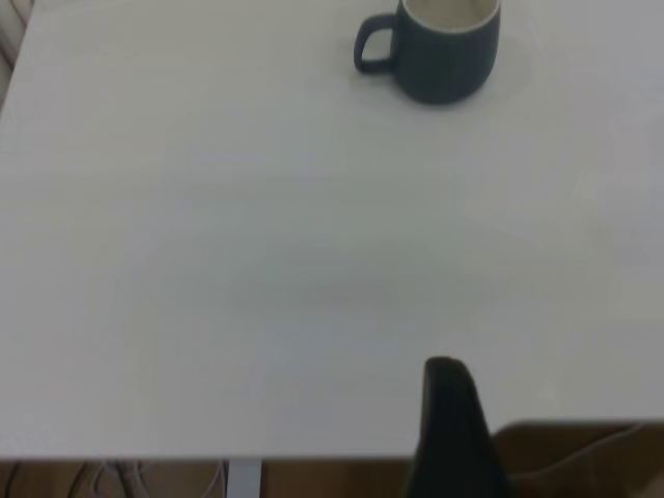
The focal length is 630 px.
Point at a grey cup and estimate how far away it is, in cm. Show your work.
Pixel: (440, 42)
Endpoints: (354, 52), (496, 52)
Apparent size = 496 - 354 = 142 px
Actual size ≈ 12.4 cm
Depth = focal length * actual size / apparent size = 630 * 12.4 / 142 = 55.0 cm
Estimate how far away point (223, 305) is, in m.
0.507
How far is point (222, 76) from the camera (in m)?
0.605
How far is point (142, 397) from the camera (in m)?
0.477
